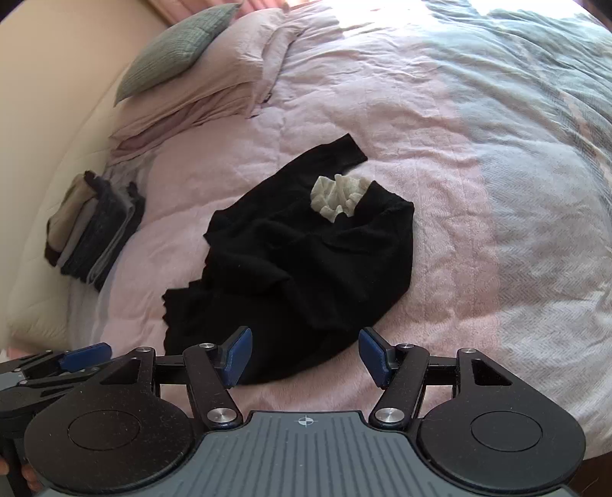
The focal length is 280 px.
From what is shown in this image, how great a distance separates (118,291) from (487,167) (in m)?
0.814

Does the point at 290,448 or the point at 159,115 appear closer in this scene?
the point at 290,448

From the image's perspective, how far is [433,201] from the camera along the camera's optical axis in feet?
1.190

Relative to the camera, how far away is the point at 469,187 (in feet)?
1.129

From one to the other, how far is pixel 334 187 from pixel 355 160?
7.2 centimetres

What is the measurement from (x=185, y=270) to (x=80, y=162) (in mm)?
903

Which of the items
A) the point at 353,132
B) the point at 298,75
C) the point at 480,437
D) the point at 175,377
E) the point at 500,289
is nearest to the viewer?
the point at 480,437

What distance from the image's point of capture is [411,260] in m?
0.341

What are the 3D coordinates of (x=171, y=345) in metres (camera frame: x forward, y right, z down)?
(0.444, -0.241, 0.144)

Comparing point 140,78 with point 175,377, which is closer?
point 175,377

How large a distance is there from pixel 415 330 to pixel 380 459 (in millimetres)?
299

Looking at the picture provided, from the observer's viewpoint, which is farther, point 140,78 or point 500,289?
point 140,78

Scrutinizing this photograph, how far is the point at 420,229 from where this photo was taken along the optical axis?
0.356 metres

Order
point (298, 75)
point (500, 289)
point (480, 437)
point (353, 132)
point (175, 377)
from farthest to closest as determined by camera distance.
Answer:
point (298, 75) > point (353, 132) > point (500, 289) > point (175, 377) > point (480, 437)

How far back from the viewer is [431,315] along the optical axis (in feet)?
1.031

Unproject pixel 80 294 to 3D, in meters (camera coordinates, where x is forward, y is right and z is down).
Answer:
(0.741, -0.781, 0.106)

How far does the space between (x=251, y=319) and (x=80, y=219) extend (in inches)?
25.28

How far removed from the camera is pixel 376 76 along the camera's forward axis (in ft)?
1.669

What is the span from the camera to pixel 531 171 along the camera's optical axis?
0.304 metres

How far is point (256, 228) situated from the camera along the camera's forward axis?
436 mm

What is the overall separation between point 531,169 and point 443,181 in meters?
0.148

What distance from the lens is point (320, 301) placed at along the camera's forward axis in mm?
346

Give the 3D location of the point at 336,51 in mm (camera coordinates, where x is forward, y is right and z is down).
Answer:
(597, 75, -562)
